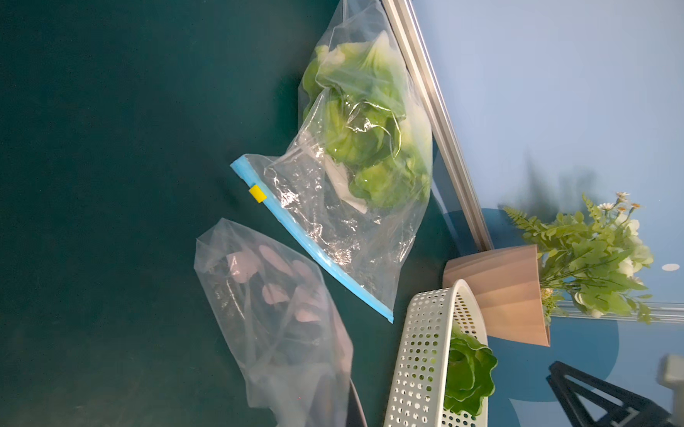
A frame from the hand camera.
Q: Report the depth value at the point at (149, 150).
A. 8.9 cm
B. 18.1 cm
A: B
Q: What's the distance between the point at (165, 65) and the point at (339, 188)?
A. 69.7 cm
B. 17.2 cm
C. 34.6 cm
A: B
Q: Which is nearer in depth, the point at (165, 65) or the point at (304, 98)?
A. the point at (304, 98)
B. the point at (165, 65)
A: B
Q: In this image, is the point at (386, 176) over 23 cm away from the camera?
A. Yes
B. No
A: A
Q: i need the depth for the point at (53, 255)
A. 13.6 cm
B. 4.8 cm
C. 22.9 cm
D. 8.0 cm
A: A
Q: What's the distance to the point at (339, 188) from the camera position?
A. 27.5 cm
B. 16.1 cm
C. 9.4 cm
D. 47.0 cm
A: A
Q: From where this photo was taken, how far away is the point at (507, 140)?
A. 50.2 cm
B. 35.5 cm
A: A
